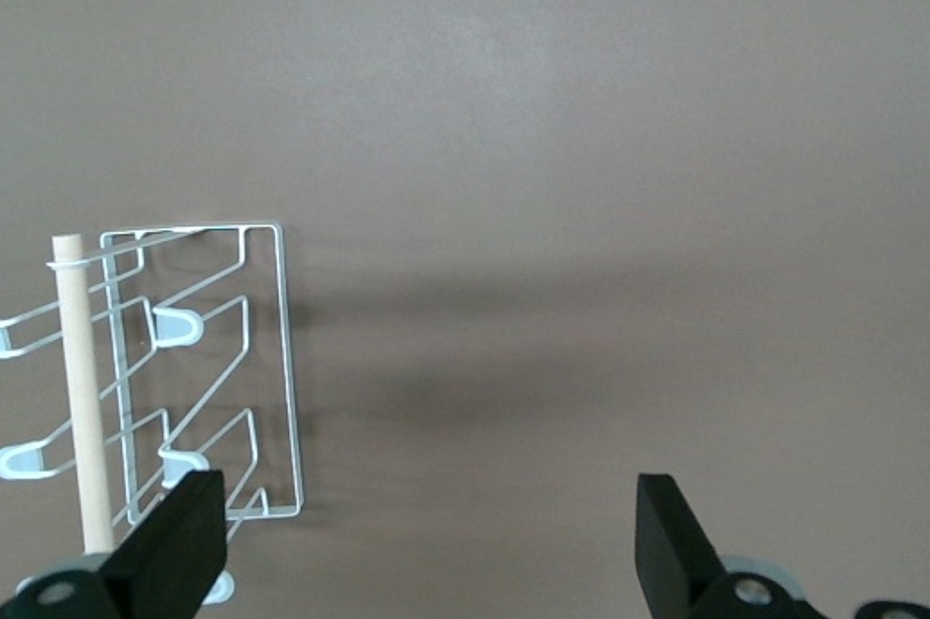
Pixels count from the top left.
- Which way, and how far, should the hand shift sideways to be centered on the rack @ (x=259, y=358) (inches)? Digits only. Use signs: + is right.
= -6.1
- Report the distance the rack @ (x=259, y=358) lies ahead of the fingertips along the gripper's heading. I need it in inches. Digits only.
= 14.0
